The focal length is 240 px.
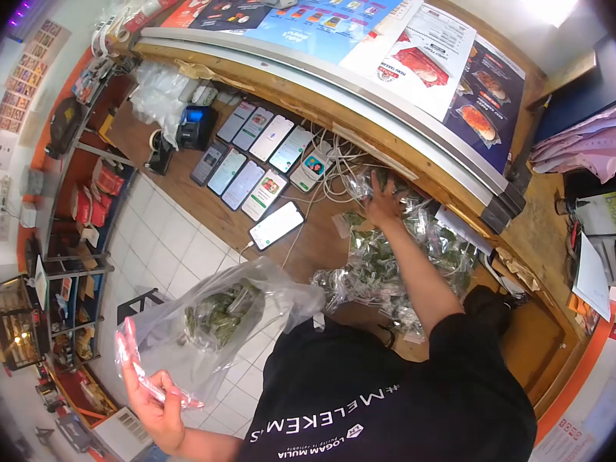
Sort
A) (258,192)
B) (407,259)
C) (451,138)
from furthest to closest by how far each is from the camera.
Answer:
1. (258,192)
2. (407,259)
3. (451,138)

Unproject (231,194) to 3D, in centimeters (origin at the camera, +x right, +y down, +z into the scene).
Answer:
(-24.8, -11.8, 73.0)

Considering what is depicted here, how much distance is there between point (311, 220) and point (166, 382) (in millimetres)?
564

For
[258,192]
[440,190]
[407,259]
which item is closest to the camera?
[440,190]

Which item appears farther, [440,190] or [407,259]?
[407,259]

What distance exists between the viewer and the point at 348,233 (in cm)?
67.9

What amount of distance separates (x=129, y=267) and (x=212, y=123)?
1.929m

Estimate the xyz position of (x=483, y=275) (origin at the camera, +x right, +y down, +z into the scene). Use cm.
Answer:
(59.2, 15.0, 62.2)

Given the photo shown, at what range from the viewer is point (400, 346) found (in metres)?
0.651

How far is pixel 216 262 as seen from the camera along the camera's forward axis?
1637 millimetres

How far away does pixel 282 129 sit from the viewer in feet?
2.318

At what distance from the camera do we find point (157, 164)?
29.40 inches

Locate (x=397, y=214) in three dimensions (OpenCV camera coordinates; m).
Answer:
(0.218, -0.041, 0.547)

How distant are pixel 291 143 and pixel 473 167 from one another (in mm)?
562

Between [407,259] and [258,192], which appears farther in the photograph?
[258,192]

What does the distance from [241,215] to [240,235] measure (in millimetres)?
63

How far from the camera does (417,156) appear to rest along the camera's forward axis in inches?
11.01

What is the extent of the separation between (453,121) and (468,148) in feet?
0.164

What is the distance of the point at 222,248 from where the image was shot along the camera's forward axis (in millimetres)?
1628

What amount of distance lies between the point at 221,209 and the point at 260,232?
1.884 metres

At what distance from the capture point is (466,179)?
265 mm

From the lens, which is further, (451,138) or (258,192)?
(258,192)

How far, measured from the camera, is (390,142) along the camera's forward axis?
285mm
